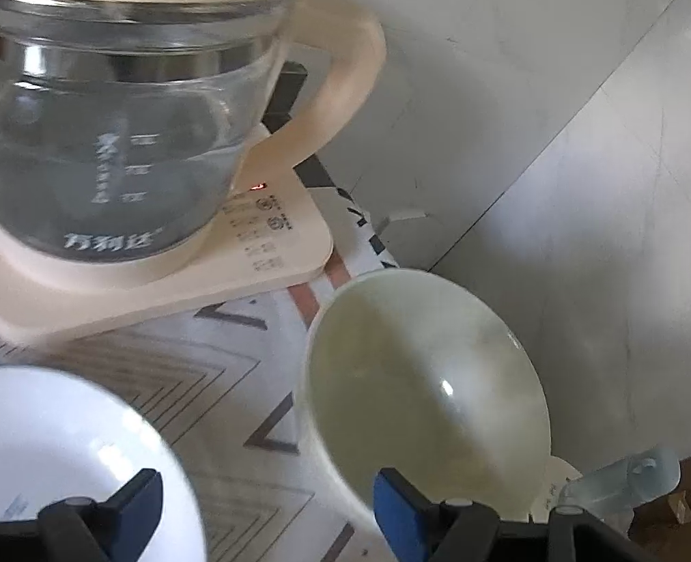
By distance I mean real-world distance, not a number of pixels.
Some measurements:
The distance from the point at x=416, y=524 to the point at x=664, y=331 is 0.78 m.
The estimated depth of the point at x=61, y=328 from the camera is 0.23 m.
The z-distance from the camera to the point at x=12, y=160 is 0.17 m.
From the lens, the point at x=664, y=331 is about 0.70 m away.
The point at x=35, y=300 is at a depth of 0.23 m.
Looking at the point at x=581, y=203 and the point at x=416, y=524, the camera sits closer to the point at x=416, y=524.
